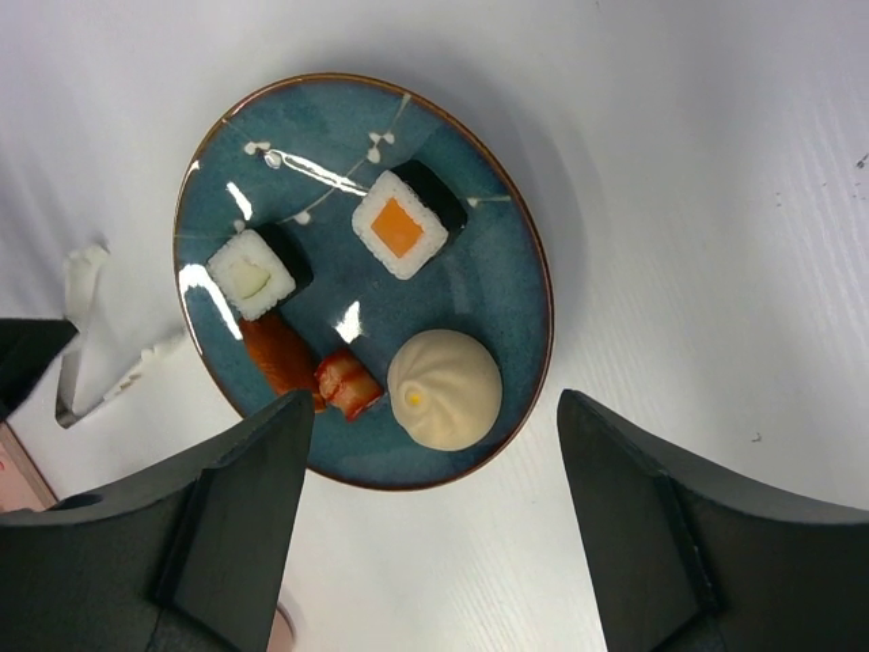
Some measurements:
Give the depth of the dark teal plate @ (489, 313) relative to the camera.
25.2 centimetres from the camera.
Would the round bun @ (444, 389) remain out ahead of the end effector after it moves 7.5 centimetres forward? (Y/N)
N
Work out how far left or right the dark teal plate @ (489, 313) is from the claw.
It's 2.6 centimetres to the right.
sideways move needed to align with the round bun @ (444, 389)?
My estimate is 0.4 centimetres to the right.
